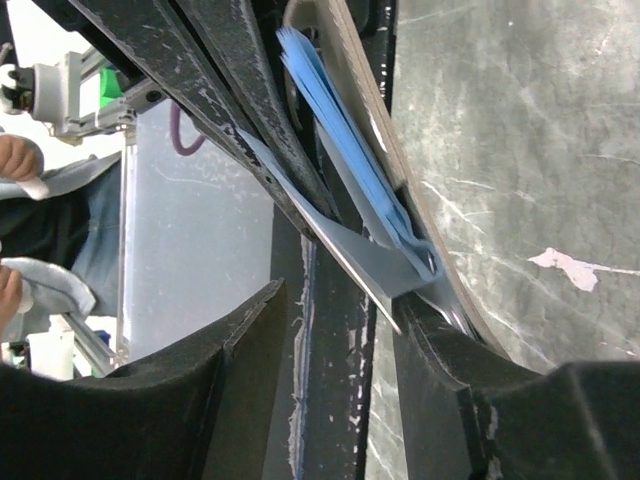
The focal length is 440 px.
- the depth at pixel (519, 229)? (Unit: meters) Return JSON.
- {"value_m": 0.218}
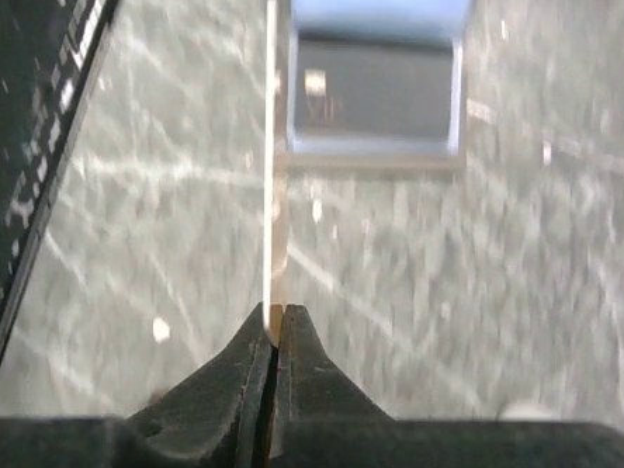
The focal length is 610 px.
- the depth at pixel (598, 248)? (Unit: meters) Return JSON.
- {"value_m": 0.370}
